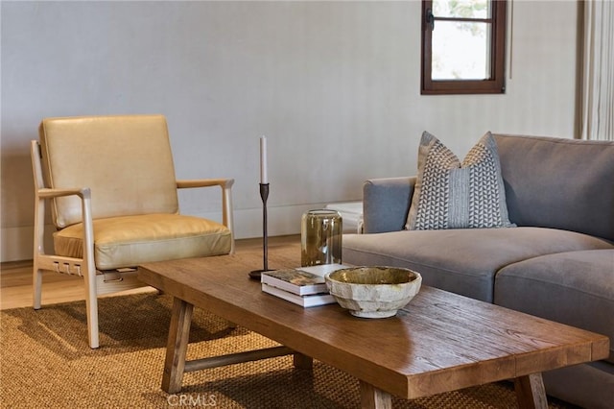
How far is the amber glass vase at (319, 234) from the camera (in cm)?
246.3
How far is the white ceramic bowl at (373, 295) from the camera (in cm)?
197.1
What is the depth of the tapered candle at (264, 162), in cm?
246.3
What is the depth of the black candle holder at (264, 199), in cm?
250.6
